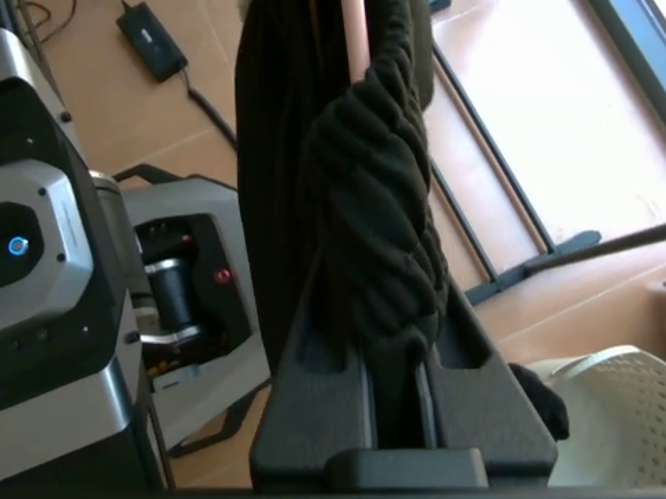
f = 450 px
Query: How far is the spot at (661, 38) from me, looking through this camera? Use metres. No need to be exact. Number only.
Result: 1.06
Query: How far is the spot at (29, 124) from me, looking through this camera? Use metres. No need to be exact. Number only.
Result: 0.41
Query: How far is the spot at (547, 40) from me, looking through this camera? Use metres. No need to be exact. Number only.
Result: 1.09
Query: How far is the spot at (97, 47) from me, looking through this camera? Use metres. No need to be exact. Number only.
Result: 1.27
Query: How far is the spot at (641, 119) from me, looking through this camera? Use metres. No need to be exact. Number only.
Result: 1.06
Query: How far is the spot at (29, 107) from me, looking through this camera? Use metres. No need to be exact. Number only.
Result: 0.40
